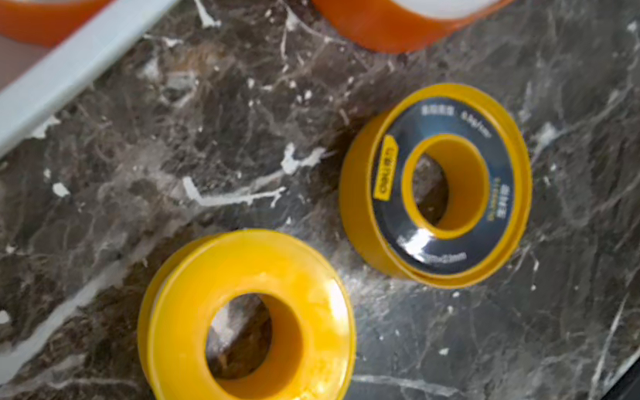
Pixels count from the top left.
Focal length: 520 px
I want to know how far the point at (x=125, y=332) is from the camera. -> 14.3cm
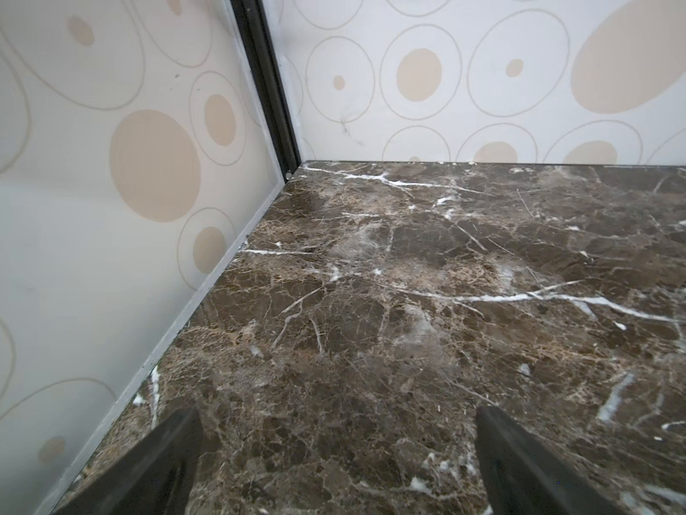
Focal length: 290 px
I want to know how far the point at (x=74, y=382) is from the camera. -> 23.8cm
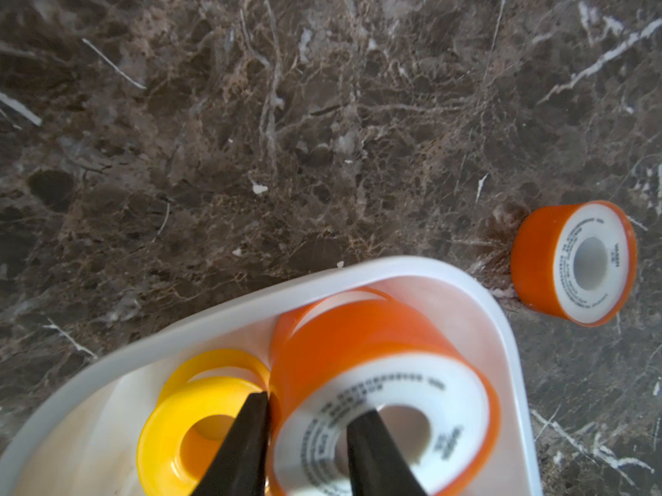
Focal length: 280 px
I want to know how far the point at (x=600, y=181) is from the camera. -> 21.8cm
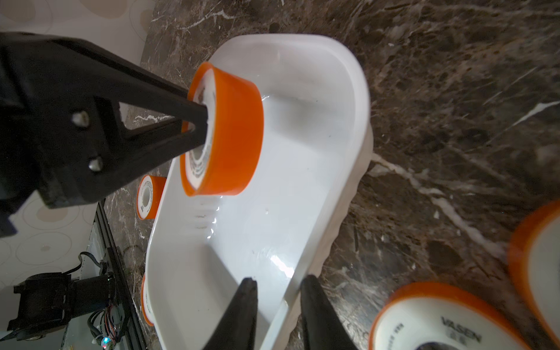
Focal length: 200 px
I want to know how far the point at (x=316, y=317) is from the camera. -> 6.8cm
